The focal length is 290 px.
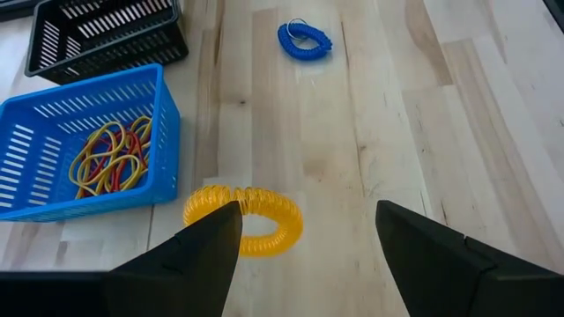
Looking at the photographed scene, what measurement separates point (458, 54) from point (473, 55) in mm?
12

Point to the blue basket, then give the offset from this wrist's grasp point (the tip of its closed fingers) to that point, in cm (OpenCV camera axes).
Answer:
(53, 132), offset (-23.5, -4.7, 16.5)

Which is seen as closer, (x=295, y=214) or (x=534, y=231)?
(x=295, y=214)

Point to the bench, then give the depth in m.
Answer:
[387, 132], 0.233 m

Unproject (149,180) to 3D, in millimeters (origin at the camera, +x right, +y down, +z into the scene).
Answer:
(-89, 13, 187)

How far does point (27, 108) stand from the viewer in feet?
0.832

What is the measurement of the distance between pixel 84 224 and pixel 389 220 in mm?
266

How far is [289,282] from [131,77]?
0.207 m

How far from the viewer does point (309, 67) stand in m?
0.275

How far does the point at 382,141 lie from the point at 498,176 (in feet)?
0.275

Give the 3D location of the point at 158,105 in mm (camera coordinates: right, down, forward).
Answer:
(-95, -42, 213)

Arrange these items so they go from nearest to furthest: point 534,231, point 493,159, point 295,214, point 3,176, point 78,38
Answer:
point 295,214
point 534,231
point 493,159
point 3,176
point 78,38

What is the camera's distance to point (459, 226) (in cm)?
19.5

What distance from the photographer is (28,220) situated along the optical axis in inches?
8.74

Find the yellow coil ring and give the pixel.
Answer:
[244, 221]

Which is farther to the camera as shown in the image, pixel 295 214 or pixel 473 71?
pixel 473 71

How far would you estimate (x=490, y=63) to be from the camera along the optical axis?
0.241 m

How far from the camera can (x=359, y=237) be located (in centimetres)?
20.5

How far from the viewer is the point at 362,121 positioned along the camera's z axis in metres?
0.241

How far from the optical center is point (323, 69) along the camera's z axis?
27.1cm
